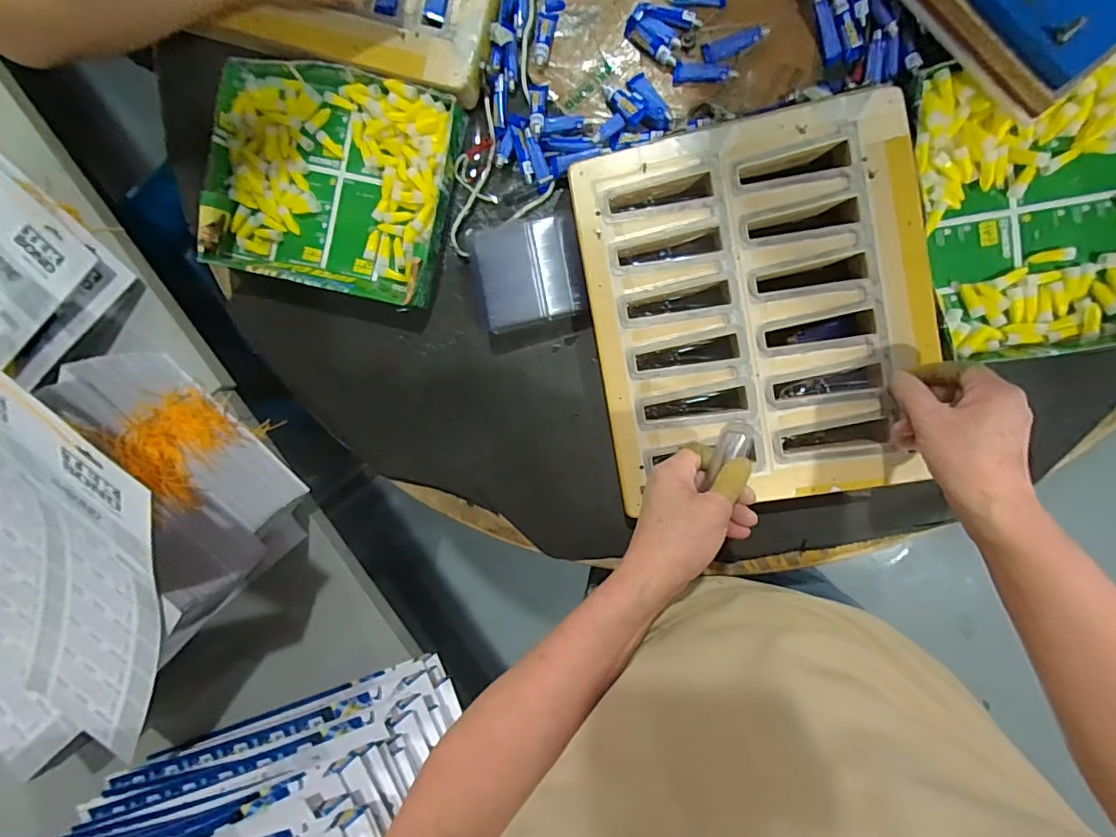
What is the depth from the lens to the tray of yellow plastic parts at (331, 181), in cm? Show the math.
Opposite edges: (209, 157), (449, 201)
Physical size parallel to the image plane ≈ 25.2 cm
Apparent size = √((449 − 209)² + (201 − 157)²) = 244 px
Focal length ≈ 500 px
Depth = focal length × physical size / apparent size = 500 × 25.2 / 244 = 51.6 cm
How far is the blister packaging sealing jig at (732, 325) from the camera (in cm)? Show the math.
Opposite edges: (731, 121), (797, 497)
Physical size parallel to the image plane ≈ 35.7 cm
Apparent size = √((797 − 731)² + (497 − 121)²) = 382 px
Depth = focal length × physical size / apparent size = 500 × 35.7 / 382 = 46.7 cm
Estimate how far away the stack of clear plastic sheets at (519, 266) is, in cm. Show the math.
Opposite edges: (477, 284), (580, 260)
Physical size parallel to the image plane ≈ 10.6 cm
Apparent size = √((580 − 477)² + (284 − 260)²) = 106 px
Depth = focal length × physical size / apparent size = 500 × 10.6 / 106 = 50.0 cm
